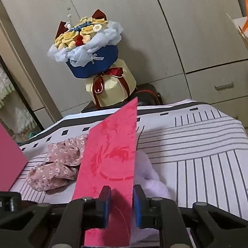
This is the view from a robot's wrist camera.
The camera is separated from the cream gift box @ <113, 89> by 76.0 centimeters.
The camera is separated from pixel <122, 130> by 17.9 centimeters.
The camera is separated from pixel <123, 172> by 15.3 centimeters.
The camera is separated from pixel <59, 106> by 109.7 centimeters.
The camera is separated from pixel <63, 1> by 79.2 centimeters.
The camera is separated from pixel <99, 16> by 69.9 centimeters.
